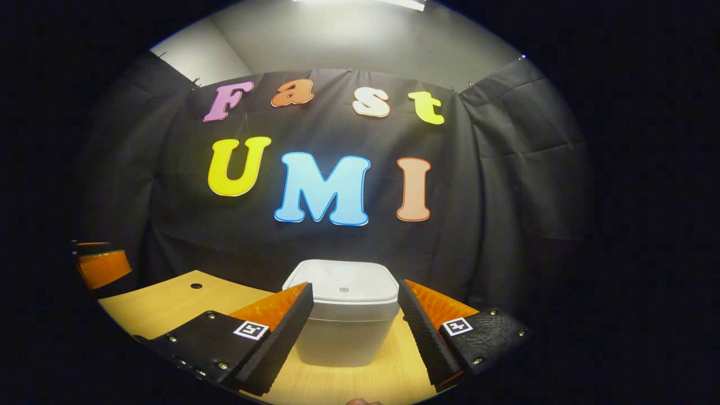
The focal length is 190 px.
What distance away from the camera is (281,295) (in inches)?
4.79

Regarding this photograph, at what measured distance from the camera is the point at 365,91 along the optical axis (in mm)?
720

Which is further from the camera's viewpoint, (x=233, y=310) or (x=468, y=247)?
(x=468, y=247)

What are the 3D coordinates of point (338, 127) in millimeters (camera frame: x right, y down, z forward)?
(-72, -377, 679)

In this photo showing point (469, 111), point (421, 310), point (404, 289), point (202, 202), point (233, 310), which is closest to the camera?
point (421, 310)

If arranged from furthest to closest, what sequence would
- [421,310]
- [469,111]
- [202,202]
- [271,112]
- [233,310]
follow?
1. [469,111]
2. [271,112]
3. [202,202]
4. [233,310]
5. [421,310]

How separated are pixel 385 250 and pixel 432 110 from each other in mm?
827

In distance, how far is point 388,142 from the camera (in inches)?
27.53

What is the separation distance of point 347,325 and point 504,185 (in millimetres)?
845

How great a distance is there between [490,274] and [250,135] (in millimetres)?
1275

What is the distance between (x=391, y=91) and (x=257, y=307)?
104.2 cm

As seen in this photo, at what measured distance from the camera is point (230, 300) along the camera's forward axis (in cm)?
42.7

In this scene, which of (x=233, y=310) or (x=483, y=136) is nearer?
(x=233, y=310)

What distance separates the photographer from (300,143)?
648 millimetres

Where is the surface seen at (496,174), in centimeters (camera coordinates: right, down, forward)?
(66.0, -17.4, 63.7)

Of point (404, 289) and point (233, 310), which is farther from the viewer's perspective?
point (233, 310)

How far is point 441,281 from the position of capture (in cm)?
69.4

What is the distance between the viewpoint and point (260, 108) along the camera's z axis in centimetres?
63.4

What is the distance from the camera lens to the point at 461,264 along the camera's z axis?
690 mm

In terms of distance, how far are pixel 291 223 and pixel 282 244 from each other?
0.331 feet

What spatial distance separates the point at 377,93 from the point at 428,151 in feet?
1.395

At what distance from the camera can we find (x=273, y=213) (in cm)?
60.9

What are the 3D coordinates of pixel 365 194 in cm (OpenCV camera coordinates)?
(3.6, -5.0, 66.0)
